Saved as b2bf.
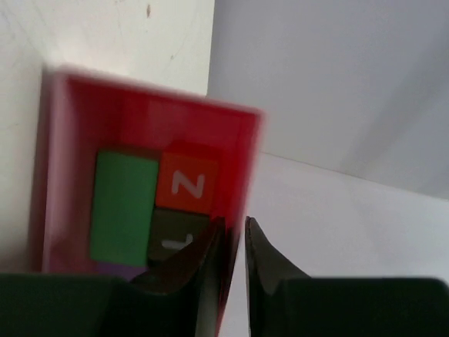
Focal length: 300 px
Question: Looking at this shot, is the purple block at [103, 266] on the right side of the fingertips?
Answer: No.

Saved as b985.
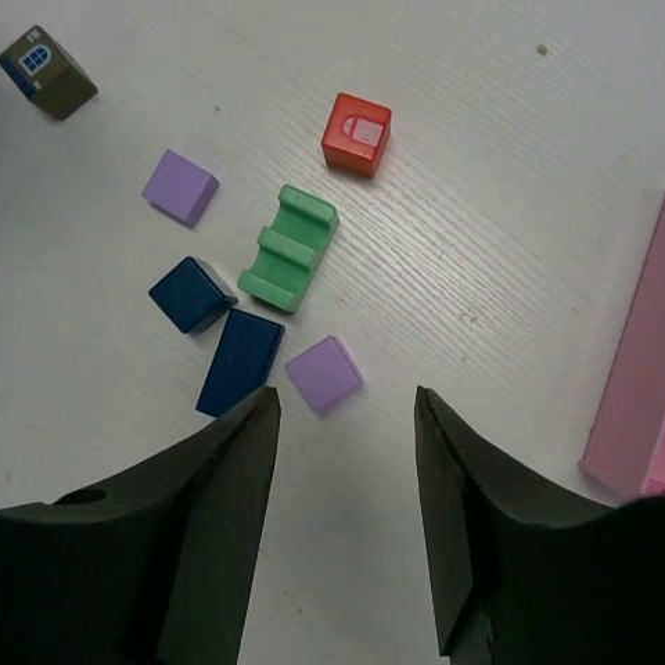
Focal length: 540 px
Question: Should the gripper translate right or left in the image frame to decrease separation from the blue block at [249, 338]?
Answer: left

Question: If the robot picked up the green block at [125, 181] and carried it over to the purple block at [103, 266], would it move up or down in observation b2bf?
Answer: down

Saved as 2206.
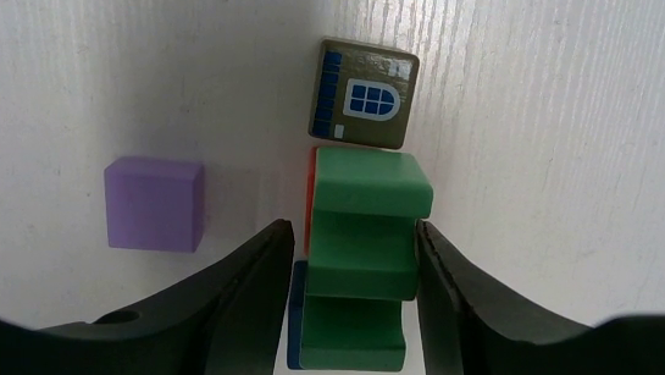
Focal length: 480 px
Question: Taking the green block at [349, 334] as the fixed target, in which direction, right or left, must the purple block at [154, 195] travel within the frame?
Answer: right

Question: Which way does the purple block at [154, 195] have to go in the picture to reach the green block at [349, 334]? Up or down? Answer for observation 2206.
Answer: down

